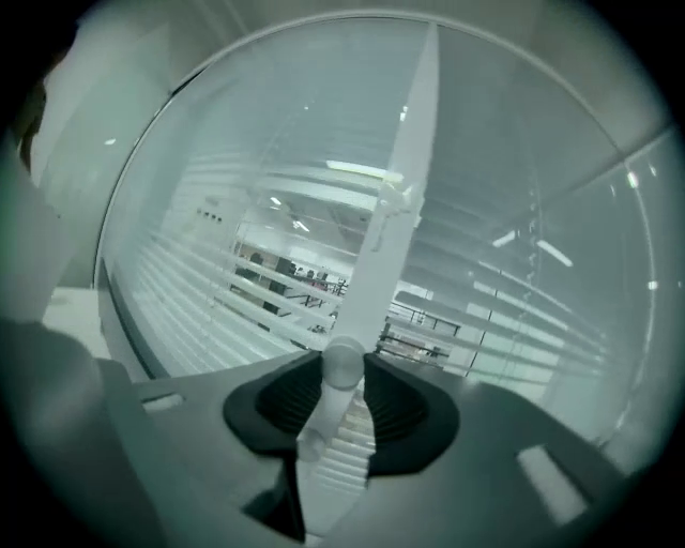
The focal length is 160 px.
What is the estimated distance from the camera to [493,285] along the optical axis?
106 mm

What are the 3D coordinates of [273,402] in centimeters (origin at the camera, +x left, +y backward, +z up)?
(3.0, -5.6, -5.7)

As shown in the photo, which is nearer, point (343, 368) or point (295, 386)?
point (295, 386)

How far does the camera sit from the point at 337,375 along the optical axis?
10.5 cm

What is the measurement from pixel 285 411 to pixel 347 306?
7.0cm

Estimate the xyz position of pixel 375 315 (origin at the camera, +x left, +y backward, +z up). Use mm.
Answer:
(-21, -102, -28)

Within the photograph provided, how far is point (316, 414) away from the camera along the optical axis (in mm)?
95

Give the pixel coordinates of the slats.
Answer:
(268, 288)

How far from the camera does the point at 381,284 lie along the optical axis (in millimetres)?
103

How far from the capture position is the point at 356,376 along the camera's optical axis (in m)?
0.104

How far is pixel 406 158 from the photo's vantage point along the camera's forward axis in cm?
10.1

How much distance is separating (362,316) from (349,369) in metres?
0.041

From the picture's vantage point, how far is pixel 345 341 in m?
0.110

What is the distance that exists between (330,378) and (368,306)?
0.061 meters

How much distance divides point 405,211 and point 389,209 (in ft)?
0.037

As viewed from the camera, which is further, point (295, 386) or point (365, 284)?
point (365, 284)

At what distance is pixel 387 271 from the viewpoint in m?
0.103
